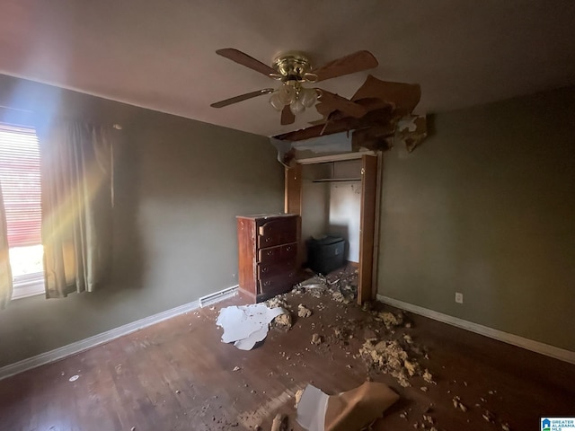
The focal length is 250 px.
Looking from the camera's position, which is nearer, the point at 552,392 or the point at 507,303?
the point at 552,392

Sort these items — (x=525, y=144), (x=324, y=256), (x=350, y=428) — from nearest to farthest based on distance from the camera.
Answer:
(x=350, y=428)
(x=525, y=144)
(x=324, y=256)

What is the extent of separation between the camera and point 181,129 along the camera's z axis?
9.17ft

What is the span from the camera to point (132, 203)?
97.9 inches

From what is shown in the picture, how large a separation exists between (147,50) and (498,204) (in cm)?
313

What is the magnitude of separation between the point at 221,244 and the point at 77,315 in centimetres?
156

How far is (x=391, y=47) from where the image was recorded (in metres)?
1.48

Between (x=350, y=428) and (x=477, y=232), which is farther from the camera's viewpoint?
(x=477, y=232)

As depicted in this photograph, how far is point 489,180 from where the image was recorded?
2.41 m

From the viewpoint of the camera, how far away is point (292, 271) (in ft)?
11.7

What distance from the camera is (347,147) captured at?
3.37 m

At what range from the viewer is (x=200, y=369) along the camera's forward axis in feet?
6.59

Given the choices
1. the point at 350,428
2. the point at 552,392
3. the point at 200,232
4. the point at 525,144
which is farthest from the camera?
the point at 200,232

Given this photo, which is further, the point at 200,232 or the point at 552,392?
the point at 200,232

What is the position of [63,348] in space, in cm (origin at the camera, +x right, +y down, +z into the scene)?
(-194, 115, 214)

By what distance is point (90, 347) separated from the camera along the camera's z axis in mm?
2271

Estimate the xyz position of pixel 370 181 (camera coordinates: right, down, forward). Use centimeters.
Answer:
(102, -41, 304)

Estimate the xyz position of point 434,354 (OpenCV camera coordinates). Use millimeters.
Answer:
(1293, 1222, 2182)

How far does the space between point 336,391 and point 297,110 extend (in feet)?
6.64

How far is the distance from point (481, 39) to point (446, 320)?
8.53 feet

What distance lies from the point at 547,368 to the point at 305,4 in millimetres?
3121

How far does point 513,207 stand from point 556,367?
134 centimetres

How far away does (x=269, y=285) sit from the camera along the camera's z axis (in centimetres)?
329
